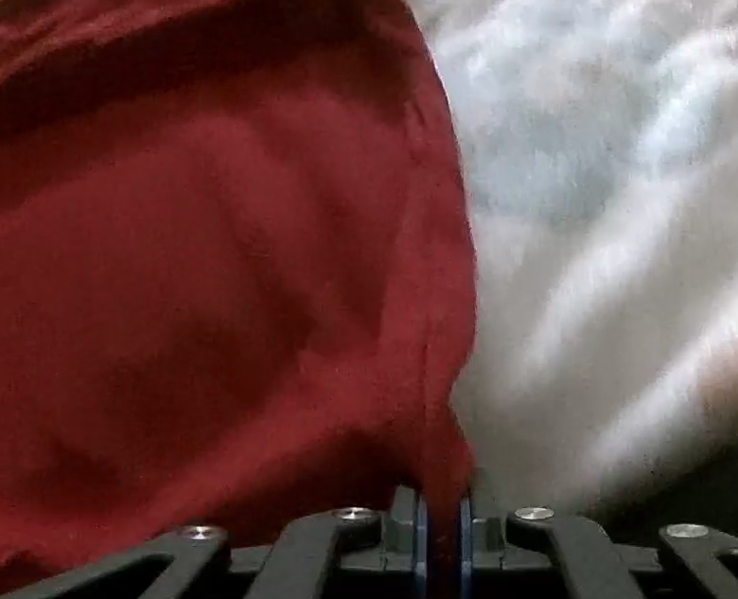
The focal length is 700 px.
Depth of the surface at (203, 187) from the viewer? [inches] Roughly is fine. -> 12 inches
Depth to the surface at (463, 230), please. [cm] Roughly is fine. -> 24 centimetres
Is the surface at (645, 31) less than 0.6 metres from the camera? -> yes
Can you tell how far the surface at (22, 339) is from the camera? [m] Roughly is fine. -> 0.28 metres
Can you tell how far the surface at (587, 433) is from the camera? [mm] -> 207 millimetres
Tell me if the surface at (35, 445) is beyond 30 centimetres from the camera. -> no
